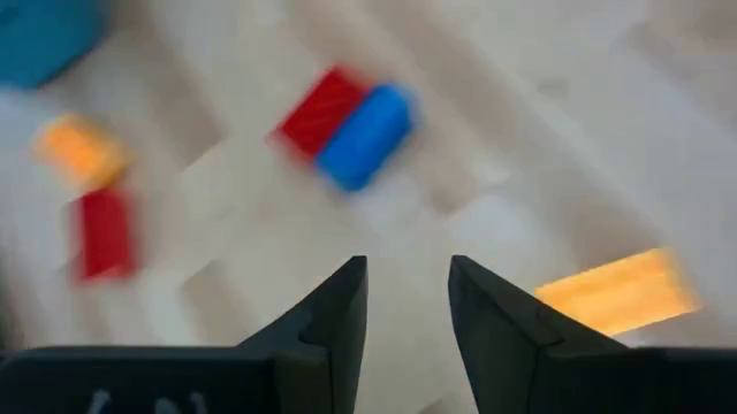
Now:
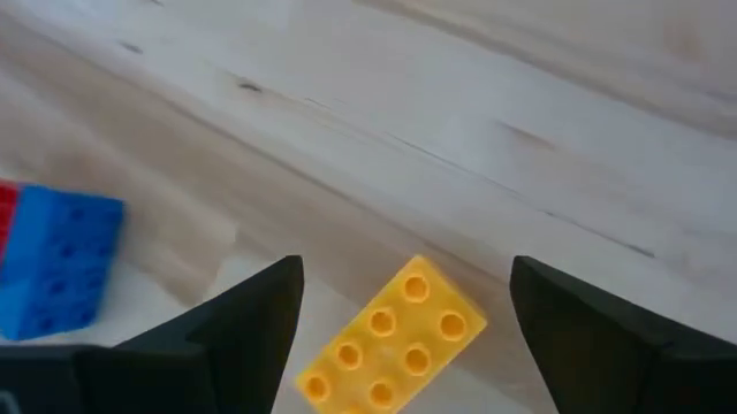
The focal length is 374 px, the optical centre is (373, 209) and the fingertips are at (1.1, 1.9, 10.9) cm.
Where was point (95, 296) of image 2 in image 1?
[368, 175]
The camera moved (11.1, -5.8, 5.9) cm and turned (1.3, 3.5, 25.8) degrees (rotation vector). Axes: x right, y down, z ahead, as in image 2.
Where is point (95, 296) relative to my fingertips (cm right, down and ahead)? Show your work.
Same point in image 1: (368, 175)
Lens distortion: small
With the camera's turn undone = (368, 175) rotated by (-1.3, -3.5, -25.8) degrees = (333, 194)
Parallax in x = 333 − 95 = 238 px
Pixels from centre = 333 − 373 = -40 px
Depth = (focal length × move right − pixels from centre × move ahead) / parallax = (374 × 11.1 − (-40) × 5.9) / 238 = (4151.4 − (-236)) / 238 = 4387.4 / 238 = 18.4 cm
Right of the camera ≈ -13.9 cm
Down from the camera ≈ 4.4 cm
From the fingertips = (right, down, depth) − fingertips = (-13.9, 4.4, 18.4) − (1.1, 1.9, 10.9) = (-15.0, 2.5, 7.5) cm
Would closing now pinch that exact spot? no
